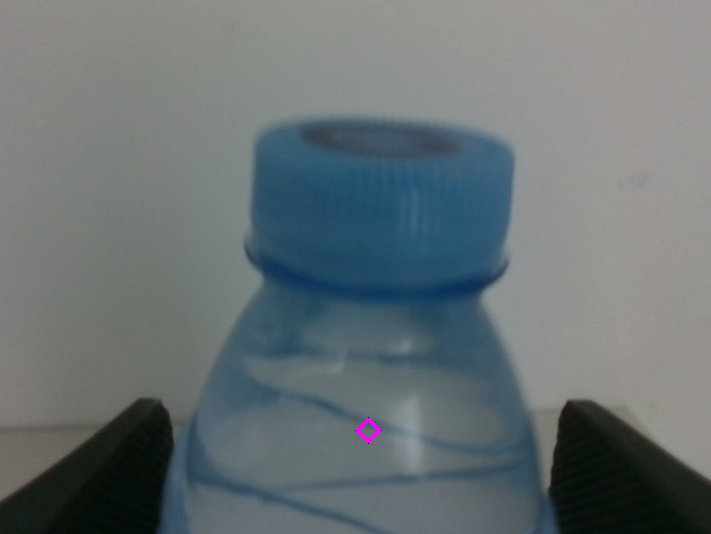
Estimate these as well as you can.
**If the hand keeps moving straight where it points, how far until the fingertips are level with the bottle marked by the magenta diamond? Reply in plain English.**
Close to 0.133 m.

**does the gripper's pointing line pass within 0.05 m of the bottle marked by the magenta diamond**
no

